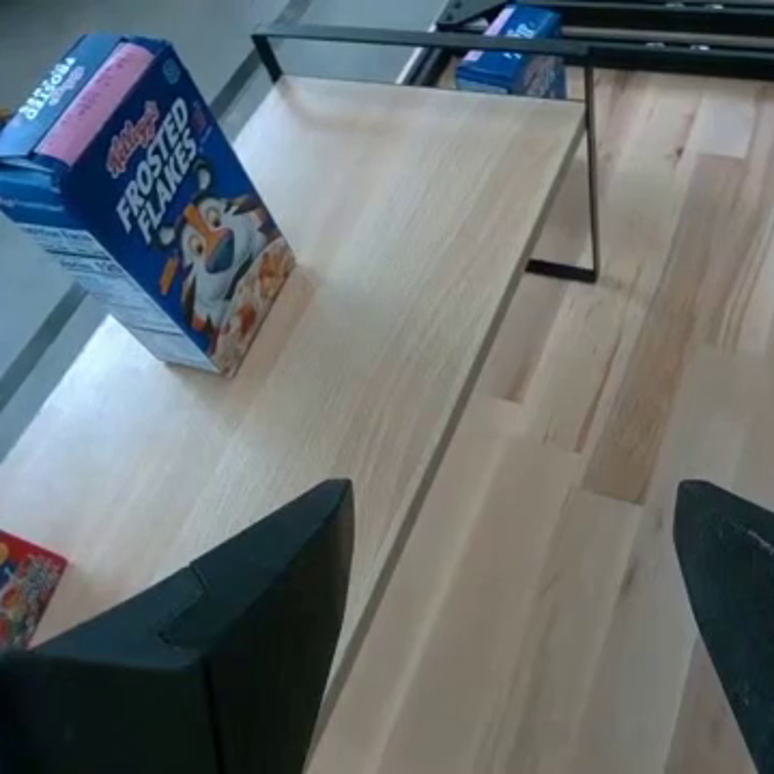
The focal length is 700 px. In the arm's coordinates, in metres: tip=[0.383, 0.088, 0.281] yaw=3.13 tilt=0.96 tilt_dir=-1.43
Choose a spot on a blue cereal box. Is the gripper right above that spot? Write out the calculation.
Blue cereal box: pixel (119, 181)
Going straight down, the gripper lands at: (606, 748)
Offset right in the image ≈ -0.136 m
Offset up in the image ≈ 0.146 m
Image right, in the arm's axes = (cos(yaw), sin(yaw)) = (cos(3.13), sin(3.13)) = (-1.000, 0.012)
Image up, in the arm's axes = (-sin(yaw), cos(yaw)) = (-0.012, -1.000)
Move = offset right · image right + offset up · image up = -0.136 · (-1.000, 0.012) + 0.146 · (-0.012, -1.000) = (0.134, -0.148) m
Goal = tip + move = (0.383, 0.088) + (0.134, -0.148) = (0.517, -0.060) m
Distance to move = √(0.134² + (-0.148)²) = 0.200 m
Lined up (within 0.02 m)? 0.200 ≥ 0.02, so no
